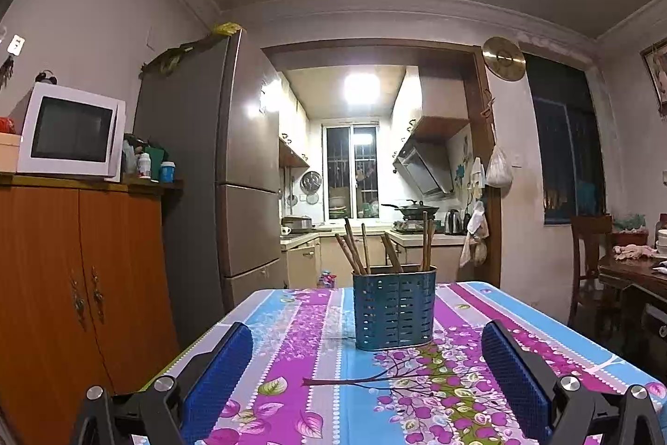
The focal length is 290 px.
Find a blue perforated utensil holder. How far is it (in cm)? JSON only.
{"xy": [393, 305], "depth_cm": 48.0}
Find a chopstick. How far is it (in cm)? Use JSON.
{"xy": [390, 248], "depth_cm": 44.8}
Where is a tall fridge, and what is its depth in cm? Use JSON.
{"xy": [199, 108], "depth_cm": 93.7}
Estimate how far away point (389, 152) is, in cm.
380.6
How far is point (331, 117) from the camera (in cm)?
361.8
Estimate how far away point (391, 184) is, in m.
3.808
